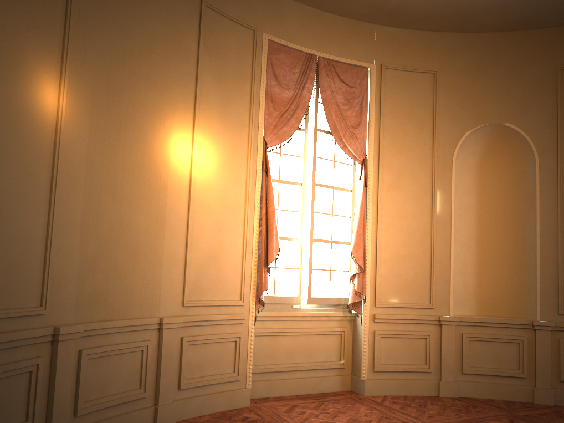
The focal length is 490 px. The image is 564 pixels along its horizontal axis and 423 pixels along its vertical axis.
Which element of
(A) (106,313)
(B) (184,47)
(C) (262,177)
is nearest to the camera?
(A) (106,313)

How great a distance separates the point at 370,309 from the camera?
5.41m

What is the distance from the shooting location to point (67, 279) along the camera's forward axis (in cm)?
332

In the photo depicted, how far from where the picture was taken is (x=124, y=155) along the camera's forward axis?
3860mm

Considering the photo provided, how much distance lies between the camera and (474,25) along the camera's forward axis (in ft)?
18.9

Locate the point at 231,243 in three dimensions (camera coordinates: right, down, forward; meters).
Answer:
(-0.49, 0.30, 4.74)

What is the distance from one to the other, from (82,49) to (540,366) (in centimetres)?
530

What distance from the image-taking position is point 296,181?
18.0ft

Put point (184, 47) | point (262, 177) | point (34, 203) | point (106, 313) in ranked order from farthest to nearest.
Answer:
point (262, 177)
point (184, 47)
point (106, 313)
point (34, 203)

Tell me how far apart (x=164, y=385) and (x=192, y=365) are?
35cm

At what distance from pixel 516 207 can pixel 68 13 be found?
504 cm

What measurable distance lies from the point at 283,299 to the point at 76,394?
239 cm

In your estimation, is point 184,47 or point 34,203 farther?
point 184,47

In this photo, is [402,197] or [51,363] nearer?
[51,363]

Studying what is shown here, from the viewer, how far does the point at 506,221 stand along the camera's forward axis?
19.3 ft

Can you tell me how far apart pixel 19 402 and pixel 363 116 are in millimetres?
4292

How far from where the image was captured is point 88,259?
3505 millimetres

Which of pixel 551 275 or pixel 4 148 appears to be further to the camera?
pixel 551 275

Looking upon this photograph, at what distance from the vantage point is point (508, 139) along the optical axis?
5853mm

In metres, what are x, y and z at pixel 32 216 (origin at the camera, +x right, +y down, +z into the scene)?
(-1.51, 0.03, 3.05)

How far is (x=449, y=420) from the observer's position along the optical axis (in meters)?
4.39

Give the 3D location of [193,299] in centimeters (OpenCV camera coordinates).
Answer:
(-79, 78, 438)

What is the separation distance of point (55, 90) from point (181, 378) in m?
2.48
